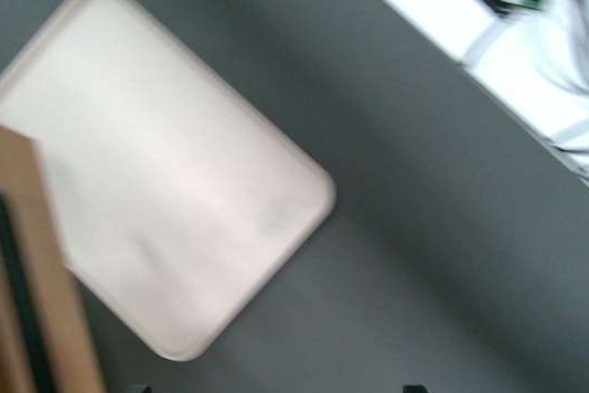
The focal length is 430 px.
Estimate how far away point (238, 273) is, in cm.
47.5
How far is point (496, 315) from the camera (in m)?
0.461
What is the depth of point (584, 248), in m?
0.458
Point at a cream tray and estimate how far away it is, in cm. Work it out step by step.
Position in the image: (162, 192)
Opposite edges: (16, 56), (265, 284)
Apparent size = sqrt((265 - 16)^2 + (284 - 56)^2) = 338 px
True size ≈ 39.7 cm
Distance from the camera = focal length * true size / apparent size = 430 * 39.7 / 338 = 50.5 cm
